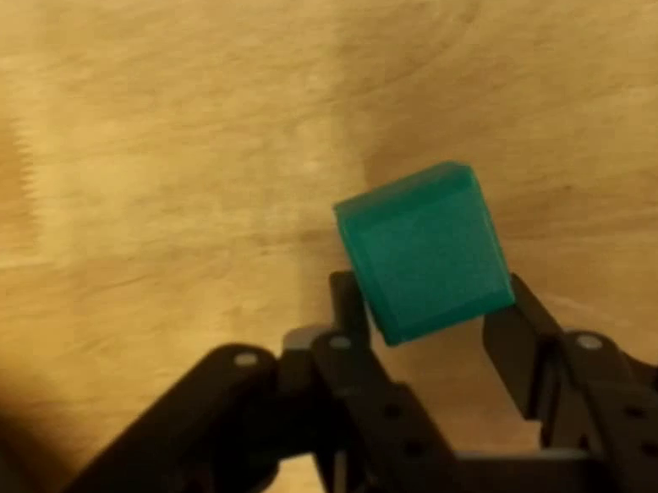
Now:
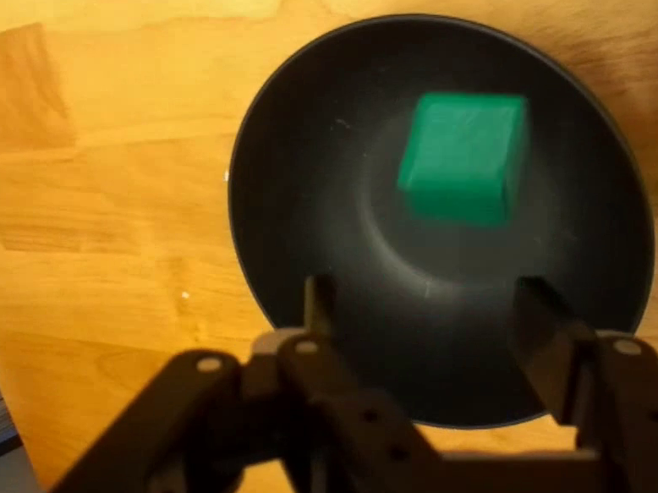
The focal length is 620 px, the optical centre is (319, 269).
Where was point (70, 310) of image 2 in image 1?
out of view
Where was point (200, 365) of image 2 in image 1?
on the gripper
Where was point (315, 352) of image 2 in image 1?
on the gripper
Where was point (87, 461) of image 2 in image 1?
on the gripper
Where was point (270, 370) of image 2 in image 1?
on the gripper
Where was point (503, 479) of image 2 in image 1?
on the gripper
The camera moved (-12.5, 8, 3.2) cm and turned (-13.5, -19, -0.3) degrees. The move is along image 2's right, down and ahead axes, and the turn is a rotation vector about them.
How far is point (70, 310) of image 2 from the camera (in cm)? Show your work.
Match in image 1: out of view, so can't triangulate
Estimated depth ≈ 49.0 cm
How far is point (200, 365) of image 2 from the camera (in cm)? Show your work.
Match in image 1: it moves with the camera, so can't triangulate
Estimated depth ≈ 11.4 cm
